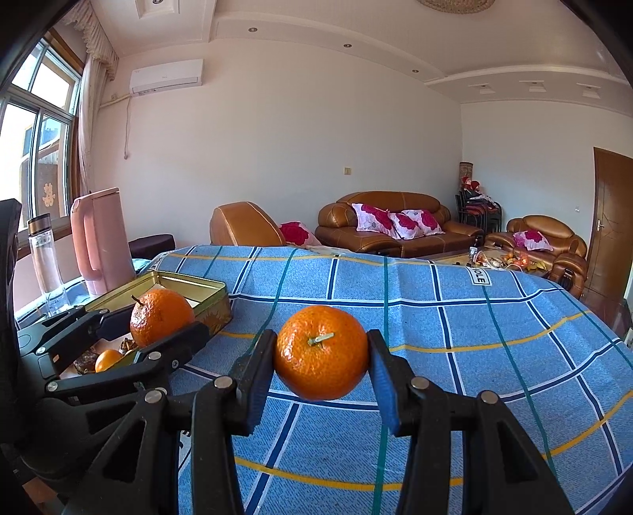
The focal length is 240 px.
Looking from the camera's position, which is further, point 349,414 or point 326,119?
point 326,119

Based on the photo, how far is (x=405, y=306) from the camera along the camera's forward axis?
0.31 metres

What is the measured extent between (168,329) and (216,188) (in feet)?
8.15

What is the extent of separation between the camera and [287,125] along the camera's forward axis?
230.5cm

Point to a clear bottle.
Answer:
(46, 262)

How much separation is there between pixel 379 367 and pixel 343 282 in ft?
0.86

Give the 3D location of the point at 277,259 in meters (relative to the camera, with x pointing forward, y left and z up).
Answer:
(0.401, 0.070, 0.022)

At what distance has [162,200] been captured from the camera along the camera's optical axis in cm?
200.8

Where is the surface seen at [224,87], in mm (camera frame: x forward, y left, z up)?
(1856, 1002, 1948)

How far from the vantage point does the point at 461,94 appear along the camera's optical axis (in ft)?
9.07

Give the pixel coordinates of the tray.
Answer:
(198, 285)

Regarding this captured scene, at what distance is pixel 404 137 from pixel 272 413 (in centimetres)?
367.5

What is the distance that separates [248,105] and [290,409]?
9.023 feet

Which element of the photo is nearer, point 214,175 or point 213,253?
point 213,253

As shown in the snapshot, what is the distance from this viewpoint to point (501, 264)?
55.35 inches

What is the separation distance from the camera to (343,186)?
2.81 m

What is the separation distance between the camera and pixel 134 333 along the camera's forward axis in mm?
116

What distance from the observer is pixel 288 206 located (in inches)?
102.88

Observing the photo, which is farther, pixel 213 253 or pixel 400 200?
pixel 400 200
